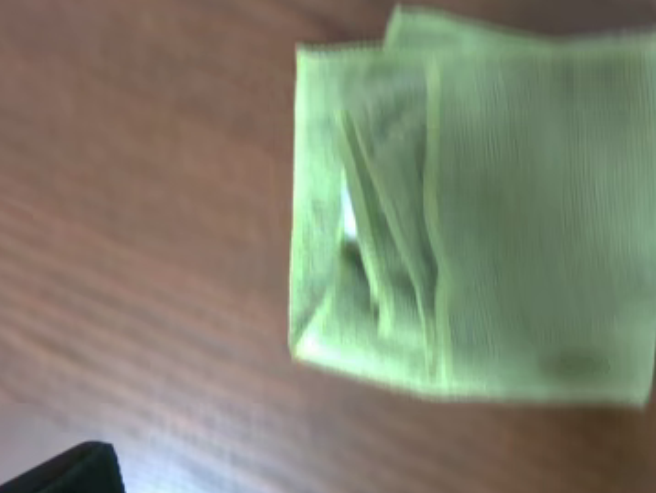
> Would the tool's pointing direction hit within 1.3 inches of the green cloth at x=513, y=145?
No
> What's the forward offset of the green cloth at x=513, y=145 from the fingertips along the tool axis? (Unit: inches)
6.5
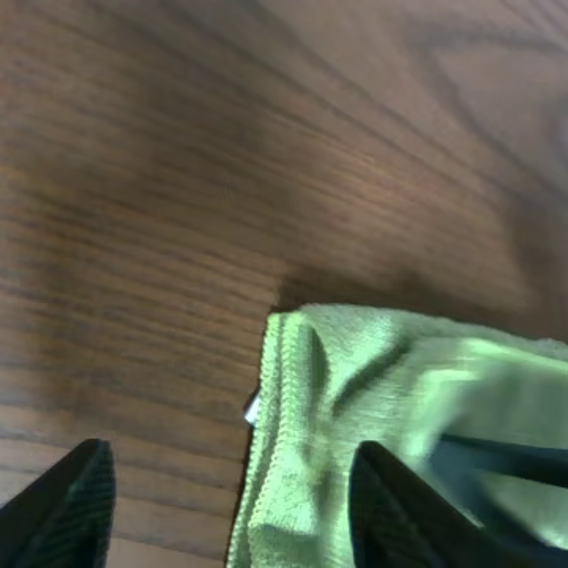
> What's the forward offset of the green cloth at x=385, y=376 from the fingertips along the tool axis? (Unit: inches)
3.2
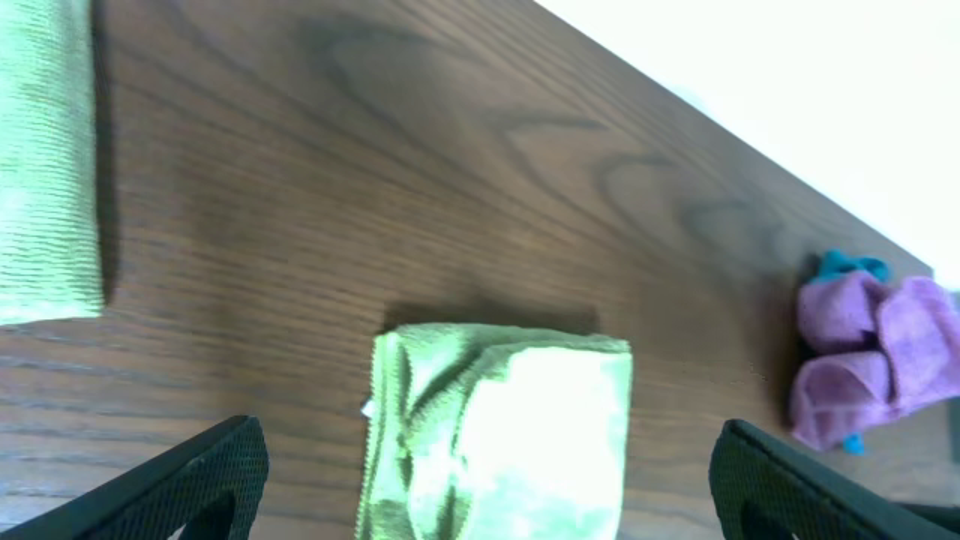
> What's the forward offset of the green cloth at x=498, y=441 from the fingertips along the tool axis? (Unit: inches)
4.1
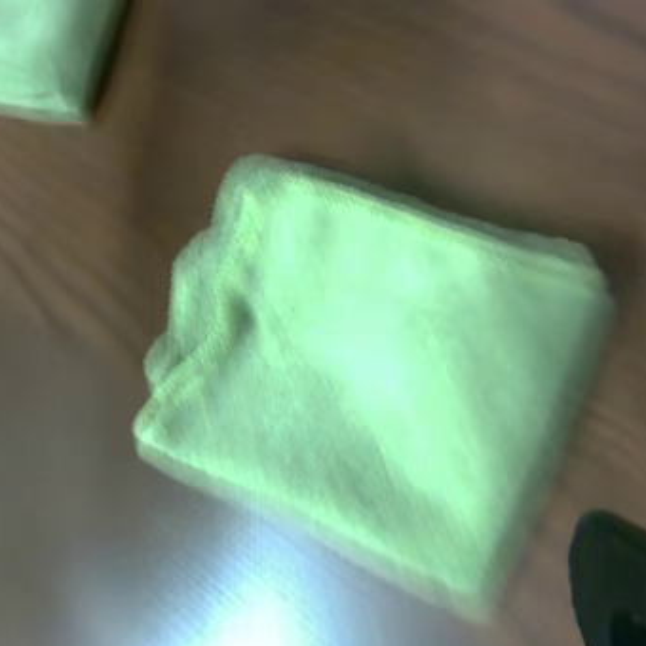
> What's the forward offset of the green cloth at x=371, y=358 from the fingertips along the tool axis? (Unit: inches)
5.0
